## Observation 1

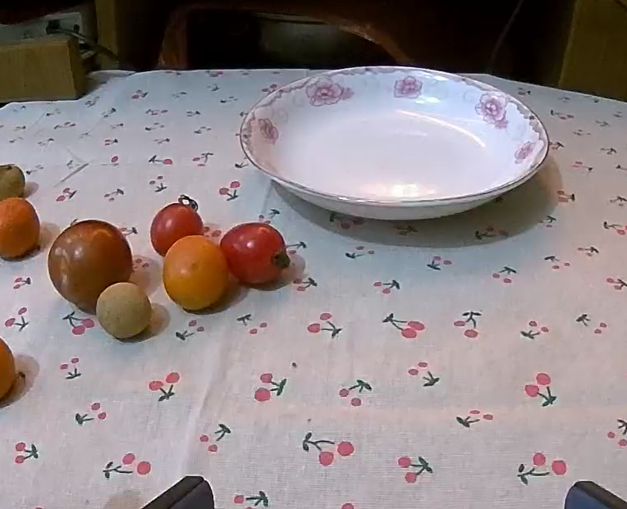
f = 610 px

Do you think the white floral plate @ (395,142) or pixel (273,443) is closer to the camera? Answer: Pixel (273,443) is nearer the lens.
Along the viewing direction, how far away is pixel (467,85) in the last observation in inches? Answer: 15.9 in from the camera.
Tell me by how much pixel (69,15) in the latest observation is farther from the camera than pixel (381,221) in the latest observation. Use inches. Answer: About 7.0 in further away.
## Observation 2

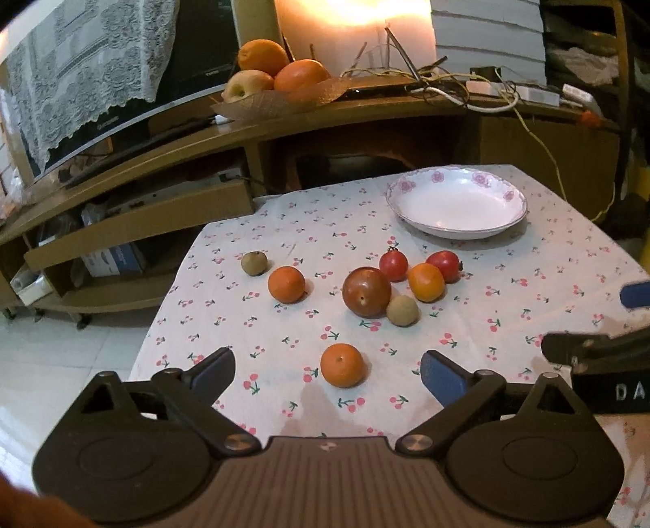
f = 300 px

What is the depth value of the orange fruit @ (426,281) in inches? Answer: I'd estimate 9.9 in.
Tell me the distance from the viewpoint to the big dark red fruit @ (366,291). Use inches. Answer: Somewhere near 9.6 in.
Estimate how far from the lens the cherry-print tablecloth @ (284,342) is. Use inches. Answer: Roughly 9.9 in.
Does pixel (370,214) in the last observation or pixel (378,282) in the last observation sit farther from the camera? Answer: Pixel (370,214) in the last observation.
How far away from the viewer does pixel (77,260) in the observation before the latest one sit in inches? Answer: That's 10.7 in.
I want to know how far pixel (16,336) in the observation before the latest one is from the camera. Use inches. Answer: Its depth is about 10.8 in.
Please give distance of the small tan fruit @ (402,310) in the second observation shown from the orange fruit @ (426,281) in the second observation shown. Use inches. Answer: They're about 1.4 in apart.
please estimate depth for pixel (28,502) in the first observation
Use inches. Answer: About 7.9 in from the camera.
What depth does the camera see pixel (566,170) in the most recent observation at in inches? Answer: Maybe 18.0 in.
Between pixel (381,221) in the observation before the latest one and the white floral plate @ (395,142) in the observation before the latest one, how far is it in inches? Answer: About 3.1 in, straight-line.
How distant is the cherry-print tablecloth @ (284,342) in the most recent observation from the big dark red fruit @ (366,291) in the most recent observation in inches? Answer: That's roughly 3.2 in.
